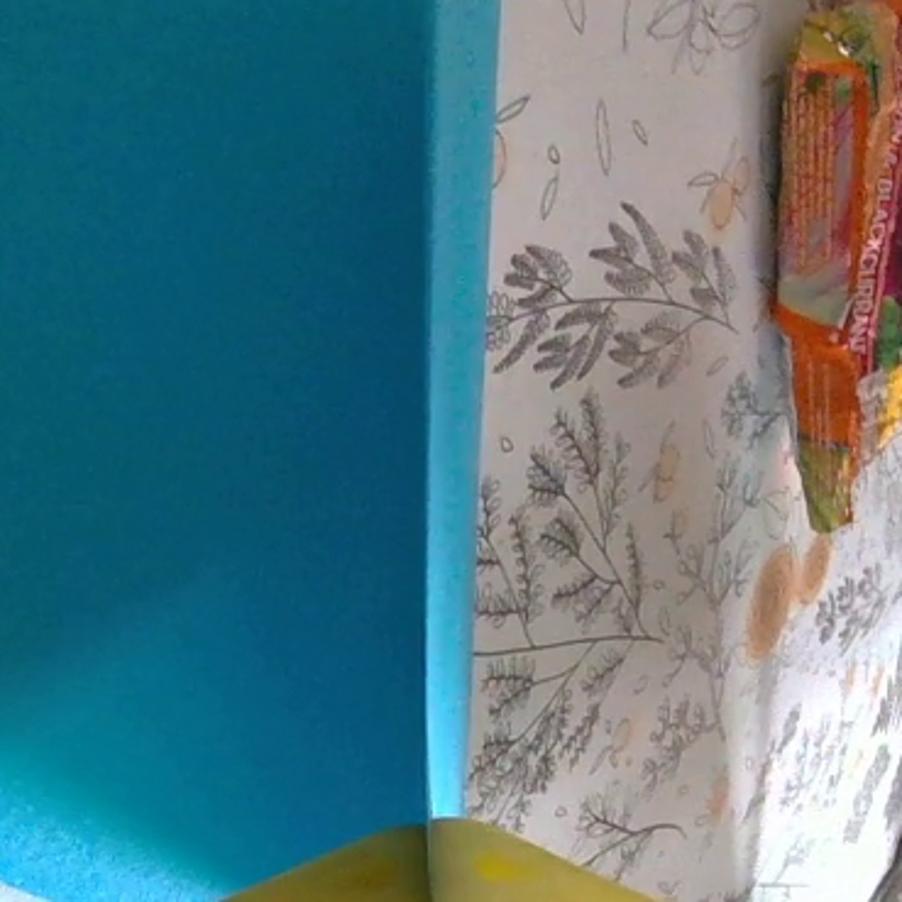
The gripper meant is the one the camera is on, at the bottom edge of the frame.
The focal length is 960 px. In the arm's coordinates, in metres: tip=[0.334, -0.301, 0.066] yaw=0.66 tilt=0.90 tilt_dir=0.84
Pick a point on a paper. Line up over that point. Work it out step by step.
Paper: at (143, 424)
Going straight down, the gripper lands at: (242, 773)
Offset right in the picture ~ -0.008 m
Offset up in the picture ~ 0.043 m
Picture right, in the arm's axes = (cos(yaw), sin(yaw)) = (cos(0.66), sin(0.66)) = (0.790, 0.613)
Picture up, in the arm's axes = (-sin(yaw), cos(yaw)) = (-0.613, 0.790)
Move = offset right * picture right + offset up * picture up = -0.008 * (0.790, 0.613) + 0.043 * (-0.613, 0.790) = (-0.033, 0.029) m
Target = tip + move = (0.334, -0.301) + (-0.033, 0.029) = (0.301, -0.272) m
Distance to move = sqrt((-0.033)**2 + 0.029**2) = 0.044 m
Lined up to begin with (within 0.02 m)? 0.044 >= 0.02, so no
